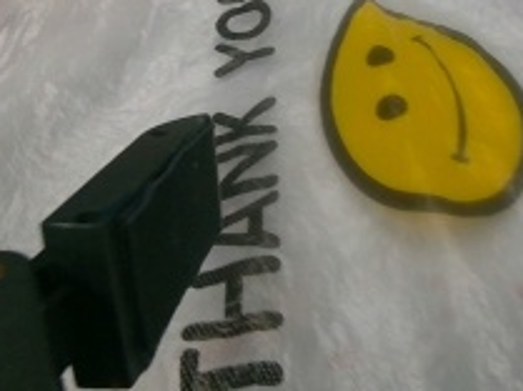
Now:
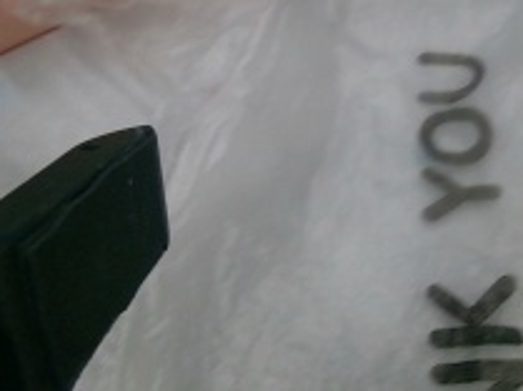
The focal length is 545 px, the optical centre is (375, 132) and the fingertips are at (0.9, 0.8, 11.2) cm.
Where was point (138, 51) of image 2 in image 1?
out of view
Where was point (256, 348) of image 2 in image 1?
[73, 163]
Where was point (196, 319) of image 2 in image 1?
[19, 144]
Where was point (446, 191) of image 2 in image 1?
[233, 56]
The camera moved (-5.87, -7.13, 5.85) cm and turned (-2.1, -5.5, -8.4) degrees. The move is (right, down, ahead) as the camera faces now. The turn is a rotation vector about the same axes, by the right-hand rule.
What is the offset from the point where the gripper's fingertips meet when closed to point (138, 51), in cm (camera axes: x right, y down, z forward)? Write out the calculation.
Same point in image 1: out of view, so can't triangulate
Depth: about 25.3 cm
Right of the camera = (x - centre x) * depth / focal length = (138 - 375) * 25.3 / 545 = -11.0 cm
Down from the camera = (y - centre y) * depth / focal length = (51 - 132) * 25.3 / 545 = -3.8 cm
From the fingertips = (right, down, depth) - fingertips = (-11.0, -3.8, 25.3) - (0.9, 0.8, 11.2) = (-11.9, -4.6, 14.1) cm
Is that point where the fingertips would close? no
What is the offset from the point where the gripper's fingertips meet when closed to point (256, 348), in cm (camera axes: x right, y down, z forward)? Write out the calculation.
Same point in image 1: (73, 163)
Lens distortion: small
Without the rotation = (73, 163) rotated by (2.1, 5.5, 8.4) degrees = (138, 103)
Shift in y = 103 - 348 = -245 px
Pixels from centre = 103 - 132 = -29 px
Depth = (focal length * move down - pixels from centre * move ahead) / shift = (545 * (-7.13) - (-29) * 5.85) / (-245) = (-3885.85 - (-169.65)) / (-245) = -3716.2 / (-245) = 15.2 cm
Right of the camera = (x - centre x) * depth / focal length = (256 - 375) * 15.2 / 545 = -3.3 cm
Down from the camera = (y - centre y) * depth / focal length = (348 - 132) * 15.2 / 545 = 6.0 cm
From the fingertips = (right, down, depth) - fingertips = (-3.3, 6.0, 15.2) - (0.9, 0.8, 11.2) = (-4.2, 5.2, 4.0) cm
Is that point where the fingertips would close? no
